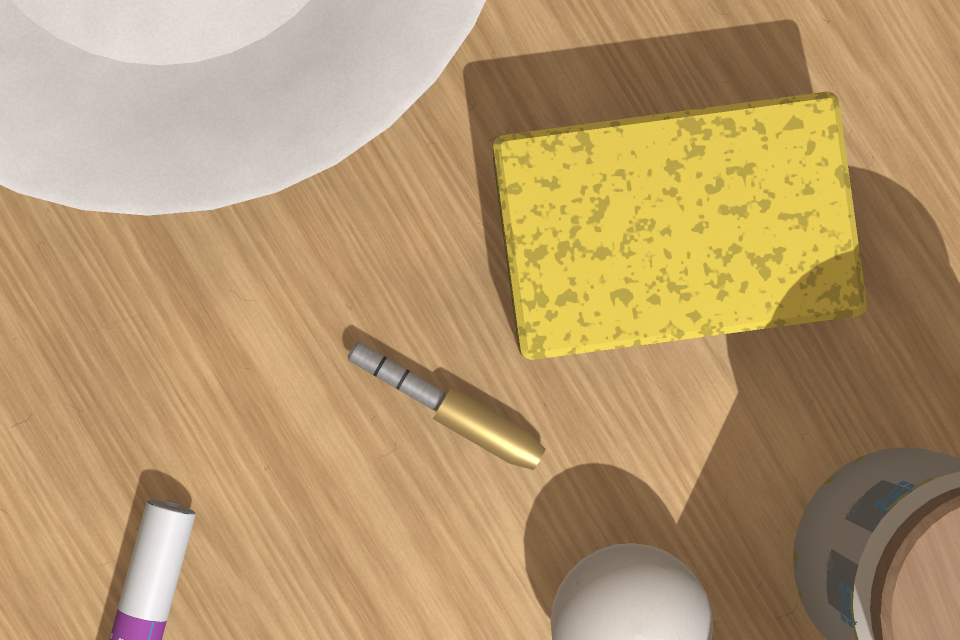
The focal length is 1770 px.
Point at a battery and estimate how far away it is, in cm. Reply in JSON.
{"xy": [153, 571], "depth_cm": 49.5}
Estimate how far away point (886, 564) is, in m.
0.408
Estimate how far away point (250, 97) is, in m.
0.501
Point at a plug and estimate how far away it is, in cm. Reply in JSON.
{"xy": [455, 410], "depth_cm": 49.9}
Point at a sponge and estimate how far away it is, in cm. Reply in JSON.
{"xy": [679, 225], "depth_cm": 47.9}
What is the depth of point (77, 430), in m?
0.510
